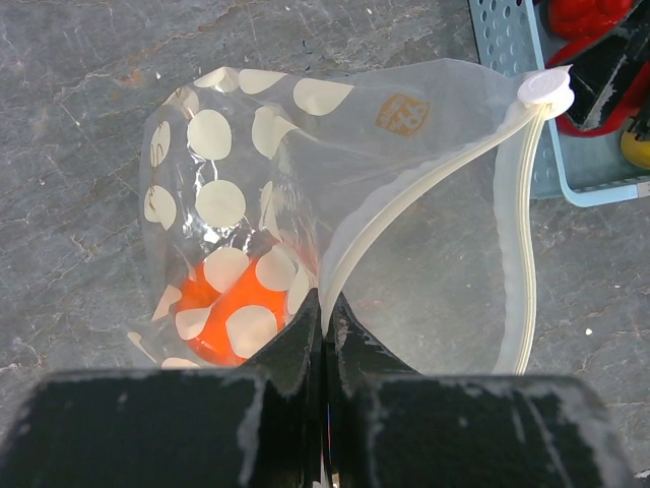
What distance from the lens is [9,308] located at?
11.74 inches

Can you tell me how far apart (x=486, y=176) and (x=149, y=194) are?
29.3 centimetres

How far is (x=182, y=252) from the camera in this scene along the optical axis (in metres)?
0.29

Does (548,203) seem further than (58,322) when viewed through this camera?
Yes

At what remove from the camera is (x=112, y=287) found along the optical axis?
311mm

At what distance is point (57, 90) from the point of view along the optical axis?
1.002 ft

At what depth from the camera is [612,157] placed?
388mm

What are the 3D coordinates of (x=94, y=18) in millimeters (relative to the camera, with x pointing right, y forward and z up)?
(-187, 310, 178)

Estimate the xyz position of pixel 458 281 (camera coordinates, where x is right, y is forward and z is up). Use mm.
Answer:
(116, 361, -34)

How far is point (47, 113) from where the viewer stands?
304 millimetres

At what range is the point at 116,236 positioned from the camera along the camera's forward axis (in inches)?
12.27

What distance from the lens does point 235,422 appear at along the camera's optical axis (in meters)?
0.03

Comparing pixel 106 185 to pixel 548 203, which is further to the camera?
pixel 548 203

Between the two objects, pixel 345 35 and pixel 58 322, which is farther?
pixel 345 35

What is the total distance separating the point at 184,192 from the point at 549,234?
33.1 cm

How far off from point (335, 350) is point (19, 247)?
31.9 cm

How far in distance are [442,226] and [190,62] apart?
25.6 cm
